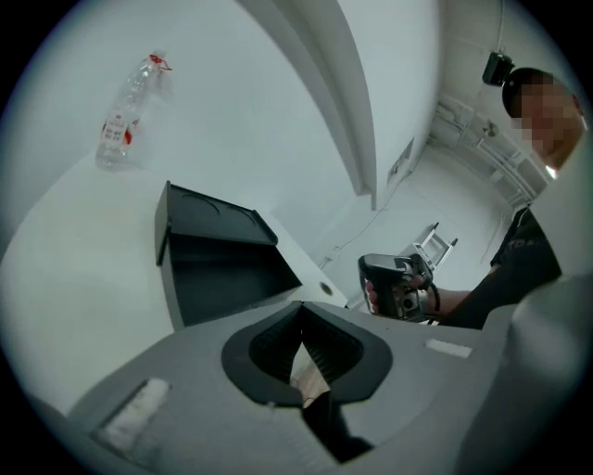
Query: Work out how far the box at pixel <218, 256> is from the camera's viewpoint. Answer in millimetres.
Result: 251 millimetres
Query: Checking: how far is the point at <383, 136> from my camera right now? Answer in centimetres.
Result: 65.3 centimetres
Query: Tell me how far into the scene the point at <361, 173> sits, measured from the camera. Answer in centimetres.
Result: 112.8 centimetres
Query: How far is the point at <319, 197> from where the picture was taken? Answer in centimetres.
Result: 100.3 centimetres
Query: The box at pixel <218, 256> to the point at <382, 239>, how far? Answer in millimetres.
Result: 2105 millimetres
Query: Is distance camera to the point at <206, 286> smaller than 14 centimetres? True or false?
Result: false
